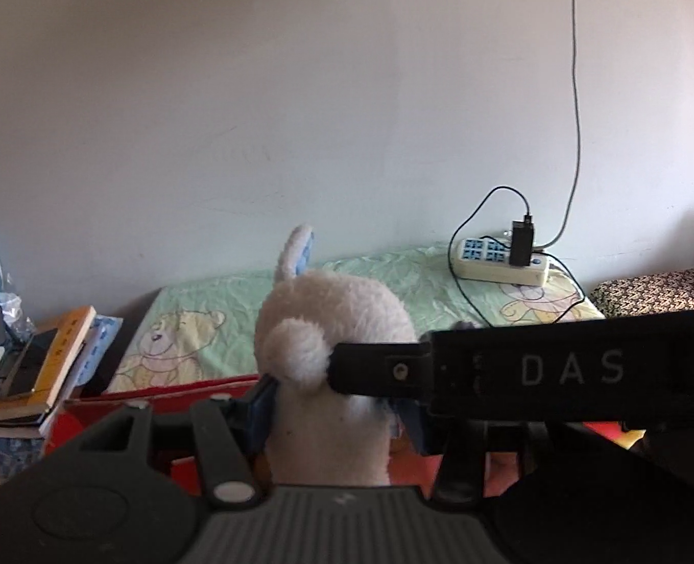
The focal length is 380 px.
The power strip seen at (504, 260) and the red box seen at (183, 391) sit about 52.4 centimeters from each other.
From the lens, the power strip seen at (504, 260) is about 60.0 centimeters away.
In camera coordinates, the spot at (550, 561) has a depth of 4.0 centimeters.
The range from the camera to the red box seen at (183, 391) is 29.0 centimeters.
